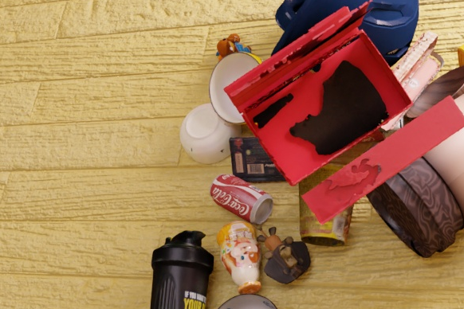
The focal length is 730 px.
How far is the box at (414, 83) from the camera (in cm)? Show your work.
Edge pixels: (435, 45), (379, 129)
Real size ≈ 15.5 cm
Size in the image = √((435 - 379)² + (129 - 45)²) = 101 px
Distance = focal length · real size / size in the image = 730 · 15.5 / 101 = 112.0 cm
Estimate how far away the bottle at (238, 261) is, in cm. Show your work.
Edge pixels: (233, 221), (249, 293)
Real size ≈ 11.2 cm
Size in the image = √((249 - 233)² + (293 - 221)²) = 74 px
Distance = focal length · real size / size in the image = 730 · 11.2 / 74 = 110.5 cm
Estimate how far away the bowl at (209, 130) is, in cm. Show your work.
Edge pixels: (184, 118), (229, 155)
Real size ≈ 9.9 cm
Size in the image = √((229 - 184)² + (155 - 118)²) = 58 px
Distance = focal length · real size / size in the image = 730 · 9.9 / 58 = 124.6 cm
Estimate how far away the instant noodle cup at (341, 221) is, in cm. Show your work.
Edge pixels: (328, 163), (331, 246)
Real size ≈ 12.3 cm
Size in the image = √((331 - 328)² + (246 - 163)²) = 83 px
Distance = focal length · real size / size in the image = 730 · 12.3 / 83 = 108.2 cm
